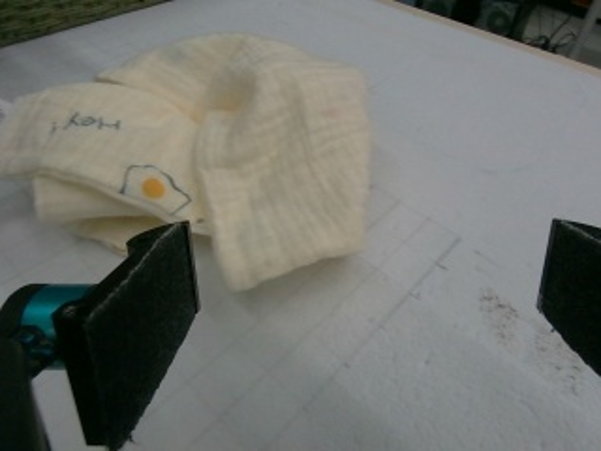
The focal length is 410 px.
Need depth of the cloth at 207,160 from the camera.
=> 192 mm.
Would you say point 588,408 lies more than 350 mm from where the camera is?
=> No.
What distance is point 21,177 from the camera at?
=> 194 mm.
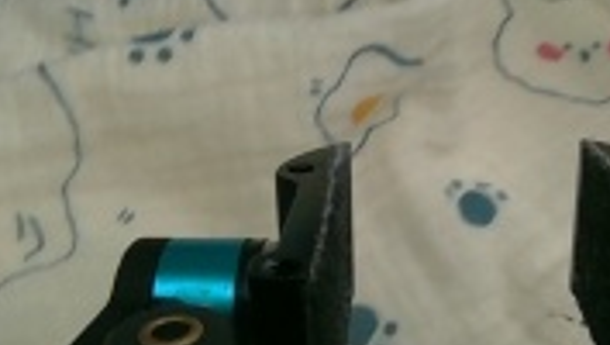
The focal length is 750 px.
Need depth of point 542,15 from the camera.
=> 220 mm.
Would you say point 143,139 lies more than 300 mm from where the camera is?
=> No.
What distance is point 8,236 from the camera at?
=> 180 mm.
